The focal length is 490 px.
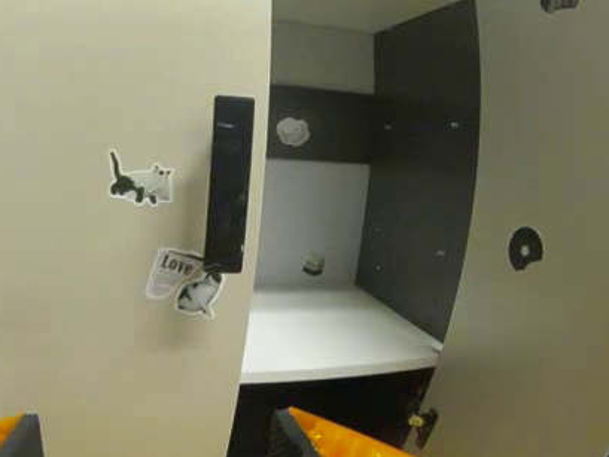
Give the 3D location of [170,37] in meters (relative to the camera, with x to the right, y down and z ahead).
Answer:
(-0.097, -0.170, 0.334)

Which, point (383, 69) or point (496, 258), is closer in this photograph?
point (496, 258)

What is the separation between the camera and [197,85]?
1.147 feet

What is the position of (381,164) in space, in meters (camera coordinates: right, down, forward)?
(0.118, -0.104, 0.700)

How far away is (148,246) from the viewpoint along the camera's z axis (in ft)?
1.196

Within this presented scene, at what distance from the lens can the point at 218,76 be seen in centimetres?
35.4

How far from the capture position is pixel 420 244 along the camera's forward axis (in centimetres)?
60.5

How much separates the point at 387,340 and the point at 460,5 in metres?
0.435

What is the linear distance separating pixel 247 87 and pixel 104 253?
19.2 cm

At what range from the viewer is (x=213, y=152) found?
0.332 metres

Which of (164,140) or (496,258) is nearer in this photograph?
(164,140)

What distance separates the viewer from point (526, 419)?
0.374 m

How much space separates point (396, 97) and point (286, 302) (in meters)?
0.357

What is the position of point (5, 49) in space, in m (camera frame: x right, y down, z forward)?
(-0.222, -0.159, 0.289)

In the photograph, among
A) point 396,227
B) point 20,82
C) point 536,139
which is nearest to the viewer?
point 20,82

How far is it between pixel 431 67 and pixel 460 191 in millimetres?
178

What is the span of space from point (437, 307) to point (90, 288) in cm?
39.9

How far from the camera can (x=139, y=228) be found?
1.176 feet

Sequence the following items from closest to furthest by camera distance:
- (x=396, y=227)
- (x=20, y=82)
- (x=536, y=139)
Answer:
(x=20, y=82)
(x=536, y=139)
(x=396, y=227)

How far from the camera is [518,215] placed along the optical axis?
0.416 meters

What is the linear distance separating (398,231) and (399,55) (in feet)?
0.899

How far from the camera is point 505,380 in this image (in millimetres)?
413

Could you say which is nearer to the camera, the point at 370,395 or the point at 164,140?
the point at 164,140
